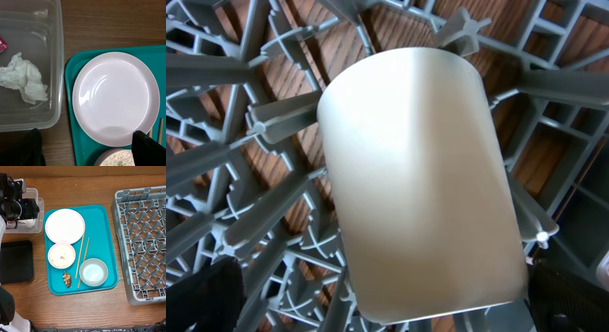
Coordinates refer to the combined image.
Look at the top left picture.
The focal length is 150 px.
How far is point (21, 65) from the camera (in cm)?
23.7
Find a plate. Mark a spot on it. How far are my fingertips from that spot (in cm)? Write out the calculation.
Where the fingertips would meet: at (86, 136), depth ≈ 9.5 cm
Plate: at (115, 96), depth ≈ 31.1 cm
Forward = object depth - fingertip depth = 31.1 - 9.5 = 21.6 cm
Right of the fingertips ≈ 5.7 cm
Down from the fingertips ≈ -0.6 cm
Straight-line distance = √(forward² + right² + down²) = √(21.6² + 5.7² + (-0.6)²) = 22.3 cm
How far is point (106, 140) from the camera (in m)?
0.287
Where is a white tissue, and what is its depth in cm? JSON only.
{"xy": [20, 80], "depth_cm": 24.1}
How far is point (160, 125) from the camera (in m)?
0.334
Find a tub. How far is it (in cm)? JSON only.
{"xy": [57, 69], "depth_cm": 19.4}
